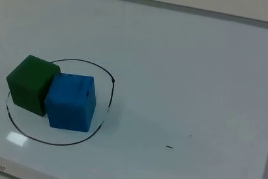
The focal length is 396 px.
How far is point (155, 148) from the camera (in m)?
0.47
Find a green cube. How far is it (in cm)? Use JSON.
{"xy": [30, 84], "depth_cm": 48.3}
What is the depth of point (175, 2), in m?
0.67
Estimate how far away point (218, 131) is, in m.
0.48
